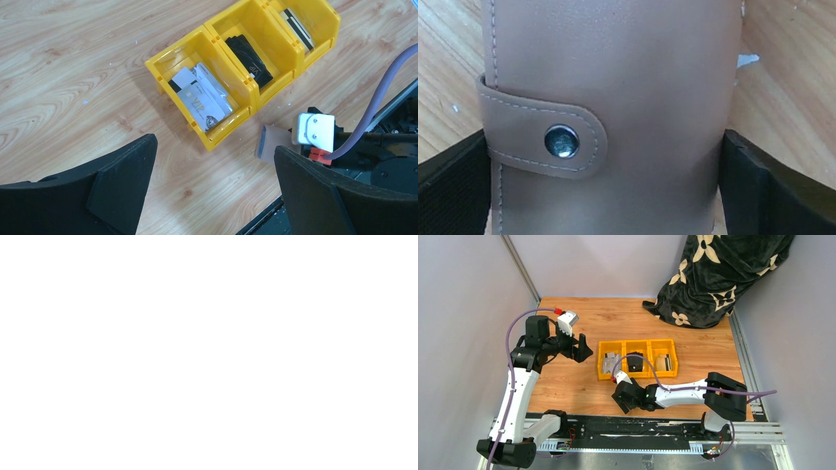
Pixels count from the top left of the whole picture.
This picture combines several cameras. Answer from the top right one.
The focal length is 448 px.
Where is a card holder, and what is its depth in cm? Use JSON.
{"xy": [616, 44], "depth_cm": 11.3}
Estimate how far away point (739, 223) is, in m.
0.121
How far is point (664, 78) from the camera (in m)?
0.115
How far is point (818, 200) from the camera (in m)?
0.088
